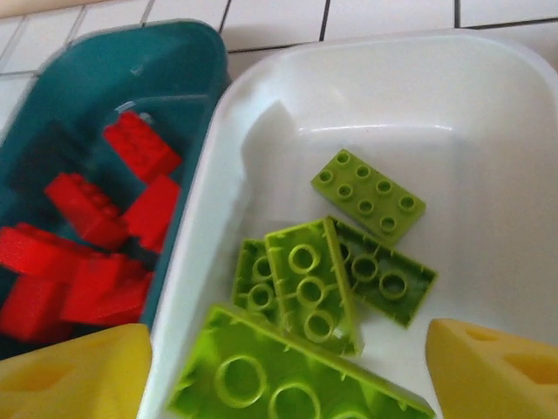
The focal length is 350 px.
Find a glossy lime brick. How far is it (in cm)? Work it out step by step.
Position in the image: (364, 194)
Endpoints: (328, 163), (410, 227)
Apparent size = sqrt((410 - 328)**2 + (227 - 163)**2) = 104 px
Real size ~ 6.3 cm
Depth = focal length * real size / apparent size = 350 * 6.3 / 104 = 21.2 cm
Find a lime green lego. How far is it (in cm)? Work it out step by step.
Position in the image: (315, 298)
Endpoints: (277, 299), (348, 284)
Apparent size = sqrt((348 - 277)**2 + (299 - 284)**2) = 73 px
Real size ~ 3.4 cm
Depth = focal length * real size / apparent size = 350 * 3.4 / 73 = 16.3 cm
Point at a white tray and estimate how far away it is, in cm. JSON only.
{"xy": [448, 111], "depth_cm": 20.0}
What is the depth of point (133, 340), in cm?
8.4
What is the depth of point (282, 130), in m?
0.231
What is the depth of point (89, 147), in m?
0.293
